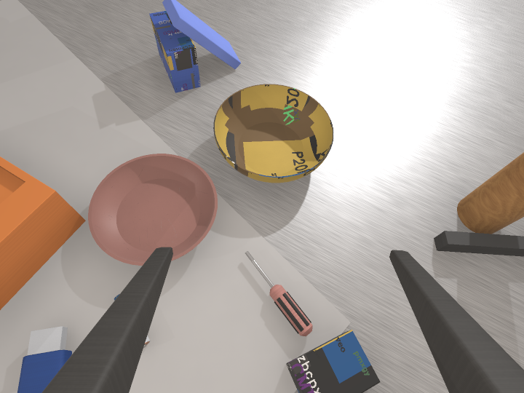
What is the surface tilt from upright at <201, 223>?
48 deg
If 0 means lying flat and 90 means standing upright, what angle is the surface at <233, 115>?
52 deg
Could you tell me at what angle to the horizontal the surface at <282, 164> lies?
0 deg
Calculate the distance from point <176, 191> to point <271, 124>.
13.2 cm
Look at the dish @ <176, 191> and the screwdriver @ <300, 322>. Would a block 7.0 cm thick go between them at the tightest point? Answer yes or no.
no
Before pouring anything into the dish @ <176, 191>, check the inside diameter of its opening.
10.5 cm
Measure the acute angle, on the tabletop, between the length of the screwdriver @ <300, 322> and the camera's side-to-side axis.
52 deg
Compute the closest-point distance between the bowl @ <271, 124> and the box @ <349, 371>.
13.5 cm
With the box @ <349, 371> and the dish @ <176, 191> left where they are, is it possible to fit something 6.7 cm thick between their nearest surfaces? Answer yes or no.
yes
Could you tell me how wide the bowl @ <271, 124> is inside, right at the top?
11.8 cm
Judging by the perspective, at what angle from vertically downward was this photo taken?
29 deg
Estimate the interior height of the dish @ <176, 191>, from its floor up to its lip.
1.7 cm
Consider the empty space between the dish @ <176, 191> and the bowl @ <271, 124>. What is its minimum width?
2.2 cm
